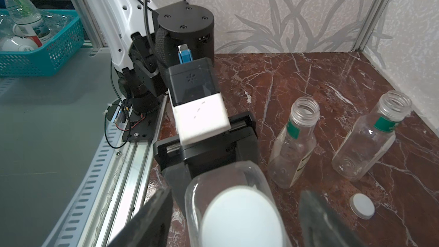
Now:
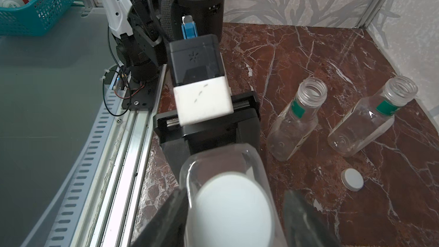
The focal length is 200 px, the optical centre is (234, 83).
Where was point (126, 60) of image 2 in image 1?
[127, 92]
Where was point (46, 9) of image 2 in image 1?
[58, 51]
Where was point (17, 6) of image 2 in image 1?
[31, 50]
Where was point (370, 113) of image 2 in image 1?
[370, 132]
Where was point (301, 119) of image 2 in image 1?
[298, 140]
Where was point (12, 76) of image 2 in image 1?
[20, 114]
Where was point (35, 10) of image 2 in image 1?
[48, 52]
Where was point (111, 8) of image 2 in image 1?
[115, 46]
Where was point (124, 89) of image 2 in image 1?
[125, 122]
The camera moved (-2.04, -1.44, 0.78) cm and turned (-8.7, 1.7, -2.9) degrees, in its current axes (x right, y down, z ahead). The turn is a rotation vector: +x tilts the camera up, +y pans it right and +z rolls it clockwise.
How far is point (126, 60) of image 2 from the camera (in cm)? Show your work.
In image 1: (127, 92)
Lens distortion: small
With the camera's turn undone = (127, 92) rotated by (8.7, -1.7, 2.9) degrees = (119, 56)
Disparity in x = 119 − 126 = -7 px, too small to triangulate
Depth by eye ≈ 43.1 cm
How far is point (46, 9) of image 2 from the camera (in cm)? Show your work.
In image 1: (58, 51)
Lens distortion: small
With the camera's turn undone = (58, 51) rotated by (8.7, -1.7, 2.9) degrees = (42, 8)
Disparity in x = 42 − 46 = -4 px, too small to triangulate
Depth by eye ≈ 57.1 cm
